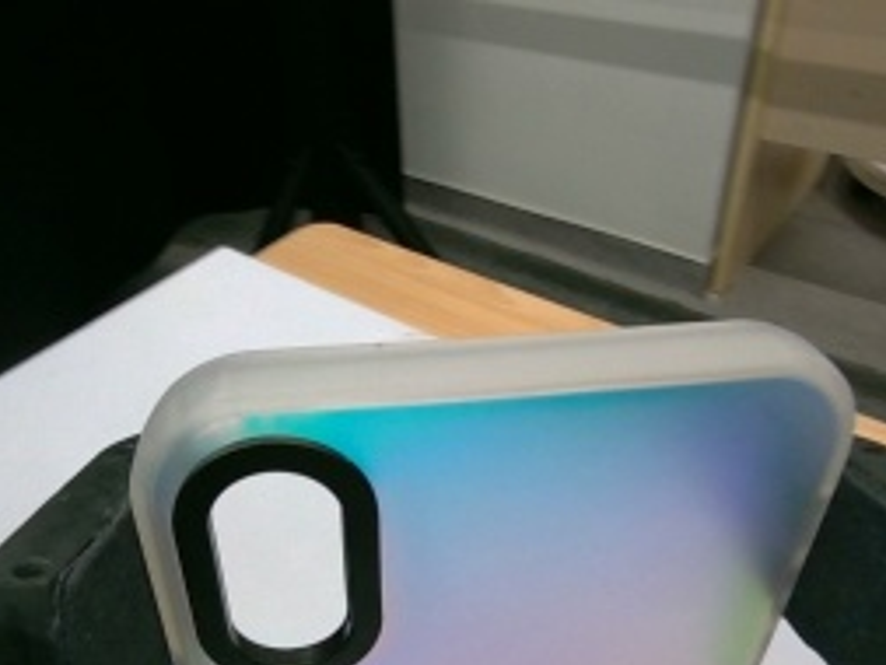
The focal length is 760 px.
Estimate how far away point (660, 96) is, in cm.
136.8
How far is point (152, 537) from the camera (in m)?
0.07
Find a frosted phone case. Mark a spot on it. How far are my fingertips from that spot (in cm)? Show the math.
Where the fingertips would meet: pixel (481, 463), depth ~ 11.2 cm
Frosted phone case: pixel (579, 481), depth ~ 7.1 cm
Forward = object depth - fingertip depth = 7.1 - 11.2 = -4.1 cm
Right of the fingertips ~ 0.6 cm
Down from the fingertips ~ -0.1 cm
Distance = sqrt(forward**2 + right**2 + down**2) = sqrt((-4.1)**2 + 0.6**2 + (-0.1)**2) = 4.1 cm
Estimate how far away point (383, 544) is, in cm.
7.3
